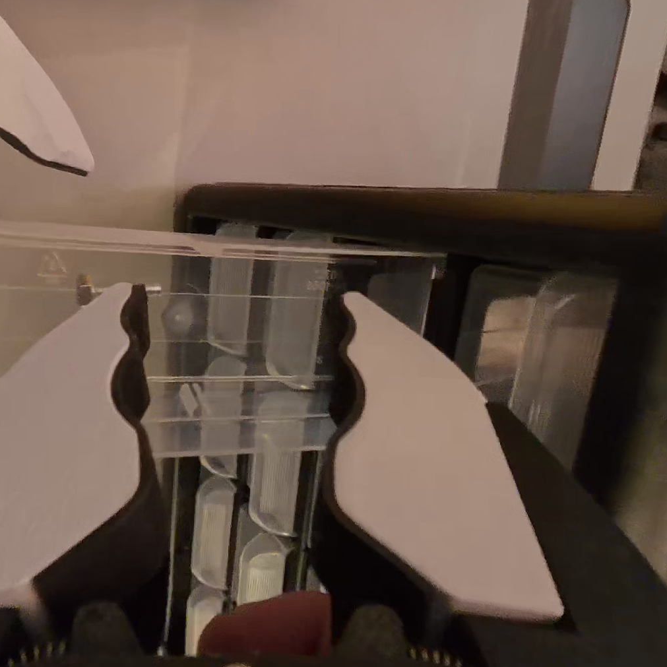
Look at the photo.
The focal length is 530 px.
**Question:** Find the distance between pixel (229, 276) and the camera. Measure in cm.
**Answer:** 17.2

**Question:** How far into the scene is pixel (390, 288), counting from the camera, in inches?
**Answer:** 6.7

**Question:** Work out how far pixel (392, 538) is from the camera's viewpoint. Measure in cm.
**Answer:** 7.1

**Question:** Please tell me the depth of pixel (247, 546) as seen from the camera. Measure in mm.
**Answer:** 209

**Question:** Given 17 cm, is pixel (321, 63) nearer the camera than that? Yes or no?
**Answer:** no

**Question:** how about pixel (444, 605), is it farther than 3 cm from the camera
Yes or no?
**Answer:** yes

